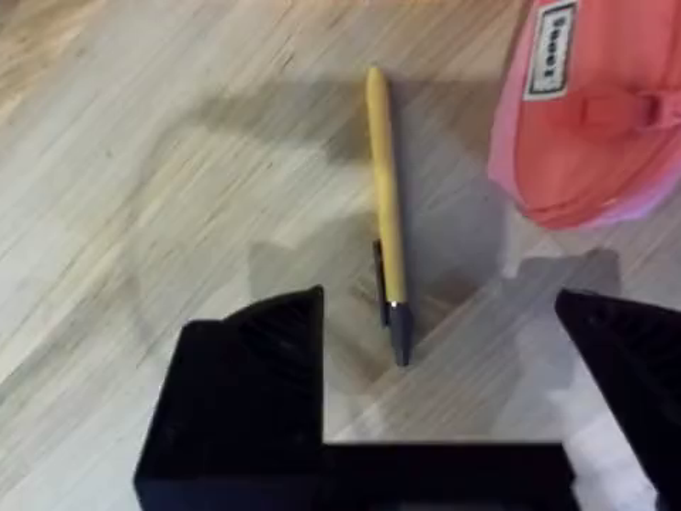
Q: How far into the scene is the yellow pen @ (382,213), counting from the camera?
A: 25.1 cm
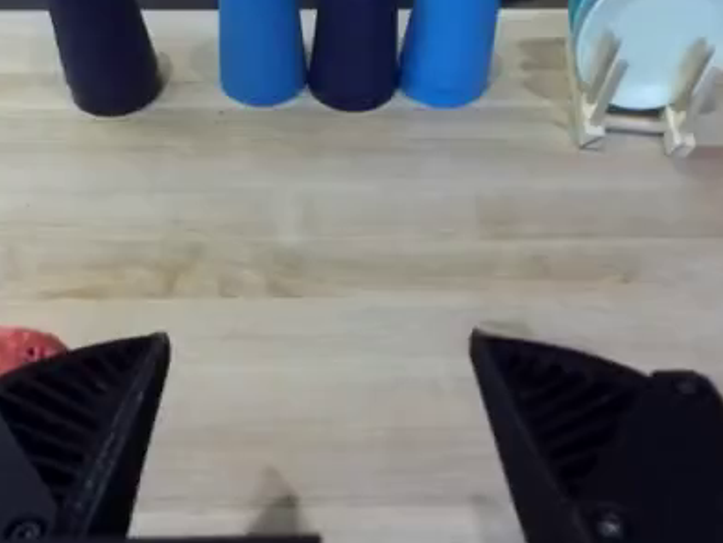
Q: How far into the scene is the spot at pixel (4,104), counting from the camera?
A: 53.1 cm
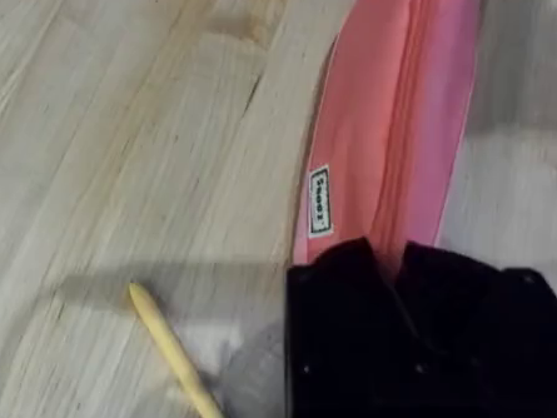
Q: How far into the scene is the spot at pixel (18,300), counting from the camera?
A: 25.1 cm
